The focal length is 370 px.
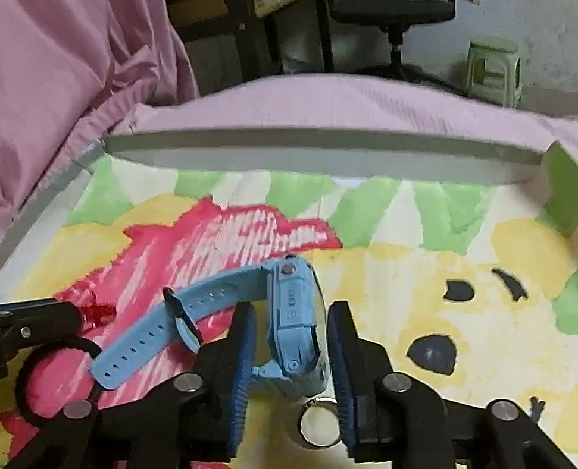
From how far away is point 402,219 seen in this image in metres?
0.210

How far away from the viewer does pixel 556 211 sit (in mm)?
186

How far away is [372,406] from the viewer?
2.79 inches

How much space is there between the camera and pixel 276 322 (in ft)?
0.400

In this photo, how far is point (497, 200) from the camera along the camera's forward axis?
0.701 feet

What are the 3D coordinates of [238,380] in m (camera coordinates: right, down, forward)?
(-0.012, 0.034, 0.080)

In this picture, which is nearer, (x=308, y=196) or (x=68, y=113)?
(x=308, y=196)

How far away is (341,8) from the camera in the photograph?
4.094 feet

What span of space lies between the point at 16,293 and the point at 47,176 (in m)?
0.464

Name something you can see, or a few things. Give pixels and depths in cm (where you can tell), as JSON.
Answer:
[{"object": "ring", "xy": [319, 422]}, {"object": "watch", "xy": [283, 323], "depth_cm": 12.0}, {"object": "hair band", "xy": [45, 383]}]

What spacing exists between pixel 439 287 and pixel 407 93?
252mm

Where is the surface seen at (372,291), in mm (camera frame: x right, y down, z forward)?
(41, 28, 175)

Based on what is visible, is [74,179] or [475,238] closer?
[475,238]

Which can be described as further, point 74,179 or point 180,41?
point 180,41

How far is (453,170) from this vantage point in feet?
0.749

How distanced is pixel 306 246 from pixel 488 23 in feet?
6.454

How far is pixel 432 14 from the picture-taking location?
111.5 centimetres

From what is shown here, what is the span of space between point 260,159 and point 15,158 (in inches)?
19.88
